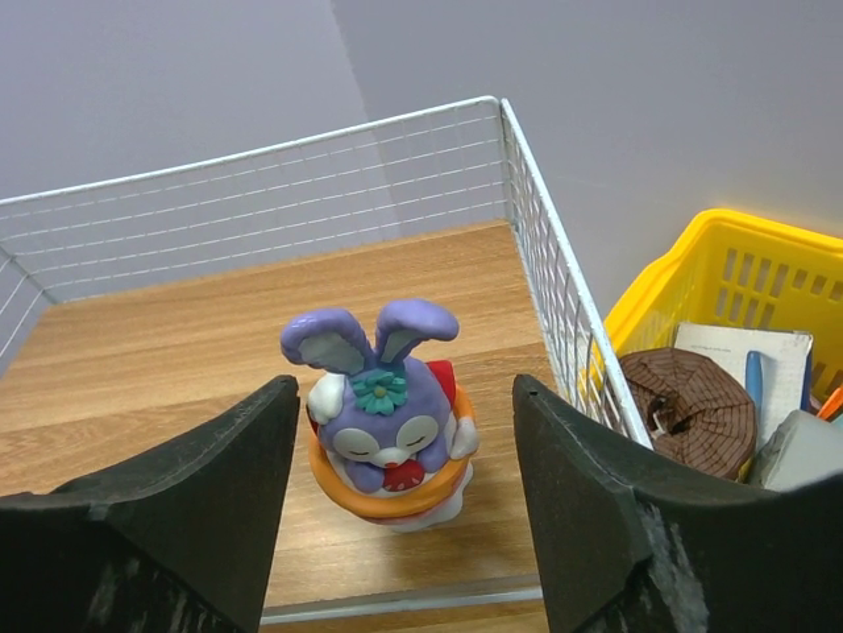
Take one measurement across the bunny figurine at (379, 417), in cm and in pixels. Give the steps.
Physical span: about 4.8 cm
Opposite edges: (312, 429), (469, 402)
Span in pixels = sqrt((469 - 312)^2 + (429 - 402)^2) = 159 px
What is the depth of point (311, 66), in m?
0.635
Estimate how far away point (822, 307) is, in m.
0.487
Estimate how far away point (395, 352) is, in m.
0.125
